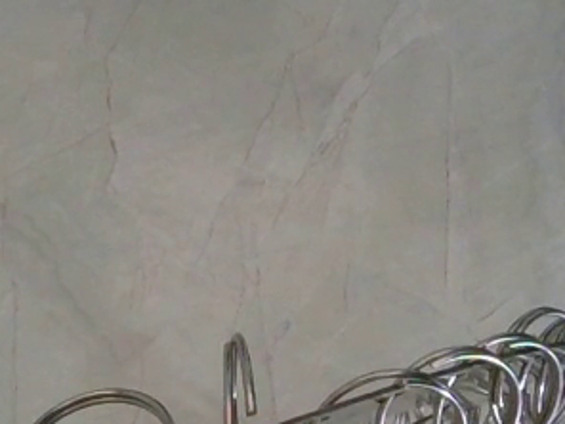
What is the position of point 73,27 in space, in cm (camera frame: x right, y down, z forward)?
(-10.0, -8.8, 35.0)

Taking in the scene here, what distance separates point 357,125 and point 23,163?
0.147 metres

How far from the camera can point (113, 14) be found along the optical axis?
0.351 m

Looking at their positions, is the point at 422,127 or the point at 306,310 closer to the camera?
the point at 306,310

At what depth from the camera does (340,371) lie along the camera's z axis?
0.283 m

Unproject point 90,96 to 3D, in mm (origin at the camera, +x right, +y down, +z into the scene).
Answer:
(-87, -52, 334)

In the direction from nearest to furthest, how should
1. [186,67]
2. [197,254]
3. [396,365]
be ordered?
[396,365]
[197,254]
[186,67]

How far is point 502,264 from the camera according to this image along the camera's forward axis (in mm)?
296

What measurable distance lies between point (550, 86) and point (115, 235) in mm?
194

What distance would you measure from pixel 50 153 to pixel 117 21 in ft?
0.241

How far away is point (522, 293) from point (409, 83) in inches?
3.96

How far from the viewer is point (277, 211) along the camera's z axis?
308mm

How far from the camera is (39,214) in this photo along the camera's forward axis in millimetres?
313

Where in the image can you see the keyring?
(235, 396)

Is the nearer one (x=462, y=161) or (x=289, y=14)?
(x=462, y=161)

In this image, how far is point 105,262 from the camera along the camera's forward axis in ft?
0.995

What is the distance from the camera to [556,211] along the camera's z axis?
0.303 m

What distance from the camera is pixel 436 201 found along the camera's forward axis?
1.007 ft
